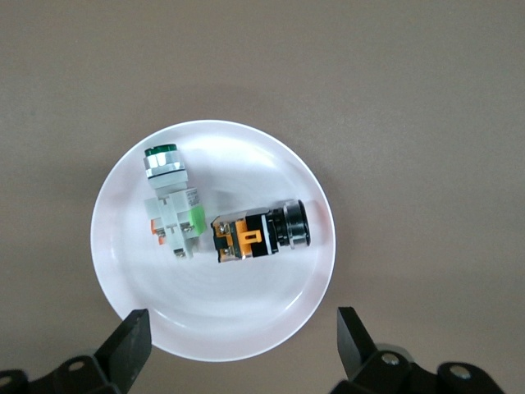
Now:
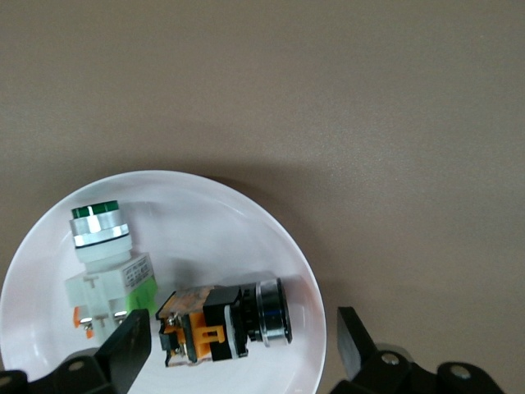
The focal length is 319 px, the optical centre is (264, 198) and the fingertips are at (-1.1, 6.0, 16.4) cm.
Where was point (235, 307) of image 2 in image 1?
[269, 215]
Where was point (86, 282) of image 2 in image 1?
[160, 201]
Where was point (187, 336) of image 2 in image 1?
[234, 239]
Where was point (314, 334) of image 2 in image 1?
[326, 243]
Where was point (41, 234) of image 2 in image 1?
[119, 173]
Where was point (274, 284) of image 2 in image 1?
[296, 203]
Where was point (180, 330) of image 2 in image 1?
[228, 235]
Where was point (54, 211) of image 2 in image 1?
[130, 154]
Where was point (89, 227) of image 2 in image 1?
[158, 162]
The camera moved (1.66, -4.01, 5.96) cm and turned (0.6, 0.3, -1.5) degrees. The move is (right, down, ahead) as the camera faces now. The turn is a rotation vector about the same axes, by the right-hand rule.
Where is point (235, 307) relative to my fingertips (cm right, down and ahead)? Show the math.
In image 1: (269, 215)
Lens distortion: small
Corrected for the turn = (269, 215) rotated by (-0.6, -0.3, 1.5) degrees = (267, 218)
Disparity in y = 218 - 307 = -89 px
Pixels from centre = 218 - 198 = 20 px
Depth = (focal length · move down - pixels from centre · move ahead) / disparity = (319 · (-4.01) - 20 · 5.96) / (-89) = (-1279.19 - 119.2) / (-89) = -1398.39 / (-89) = 15.7 cm
Right of the camera = (x - centre x) · depth / focal length = (235 - 264) · 15.7 / 319 = -1.4 cm
Down from the camera = (y - centre y) · depth / focal length = (307 - 198) · 15.7 / 319 = 5.4 cm
Offset = (right, down, depth) - fingertips = (-1.4, 5.4, 15.7) - (-1.1, 6.0, 16.4) = (-0.3, -0.6, -0.7) cm
Would closing now pinch that exact spot? yes
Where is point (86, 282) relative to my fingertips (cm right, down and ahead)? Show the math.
In image 1: (160, 201)
Lens distortion: small
Corrected for the turn = (160, 201) rotated by (-0.6, -0.3, 1.5) degrees = (158, 202)
Disparity in y = 202 - 282 = -80 px
Pixels from centre = 202 - 198 = 4 px
Depth = (focal length · move down - pixels from centre · move ahead) / disparity = (319 · (-4.01) - 4 · 5.96) / (-80) = (-1279.19 - 23.84) / (-80) = -1303.03 / (-80) = 16.3 cm
Right of the camera = (x - centre x) · depth / focal length = (86 - 264) · 16.3 / 319 = -9.1 cm
Down from the camera = (y - centre y) · depth / focal length = (282 - 198) · 16.3 / 319 = 4.3 cm
Offset = (right, down, depth) - fingertips = (-9.1, 4.3, 16.3) - (-1.1, 6.0, 16.4) = (-8.0, -1.7, -0.1) cm
Would closing now pinch that exact spot? no
